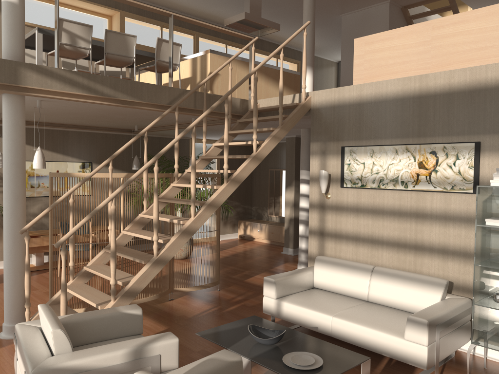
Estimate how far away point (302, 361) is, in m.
3.137
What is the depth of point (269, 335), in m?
3.429
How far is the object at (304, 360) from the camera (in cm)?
314.7
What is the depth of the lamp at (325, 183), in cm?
522.9
